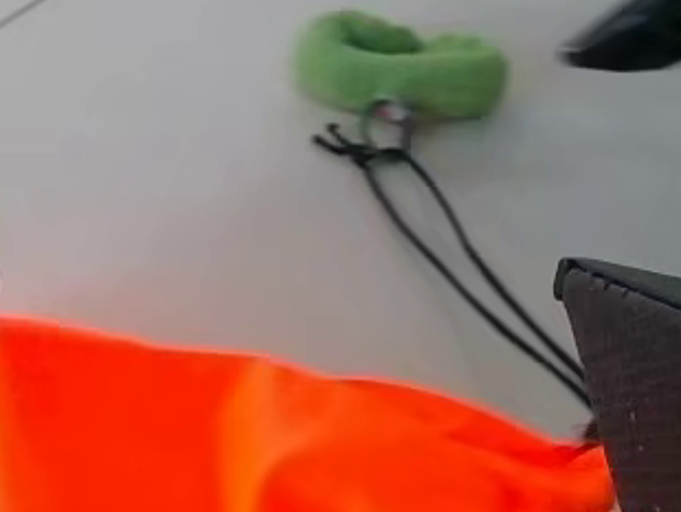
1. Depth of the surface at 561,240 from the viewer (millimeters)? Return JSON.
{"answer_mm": 264}
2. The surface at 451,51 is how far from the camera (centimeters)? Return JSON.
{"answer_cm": 32.0}
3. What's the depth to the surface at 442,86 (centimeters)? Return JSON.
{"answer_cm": 31.0}
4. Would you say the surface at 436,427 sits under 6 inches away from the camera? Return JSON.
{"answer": false}
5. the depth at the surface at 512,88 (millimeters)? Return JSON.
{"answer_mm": 328}
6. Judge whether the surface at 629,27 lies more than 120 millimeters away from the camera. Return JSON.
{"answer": true}
